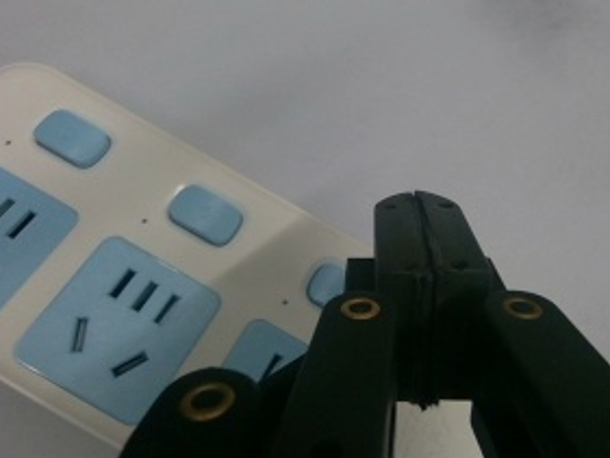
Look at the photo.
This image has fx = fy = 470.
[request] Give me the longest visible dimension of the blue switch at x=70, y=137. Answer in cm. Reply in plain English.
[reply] Probably 1.8 cm.
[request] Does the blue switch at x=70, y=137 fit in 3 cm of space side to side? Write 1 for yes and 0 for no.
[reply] 1
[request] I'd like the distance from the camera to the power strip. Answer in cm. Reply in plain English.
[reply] Roughly 11.6 cm from the viewpoint.
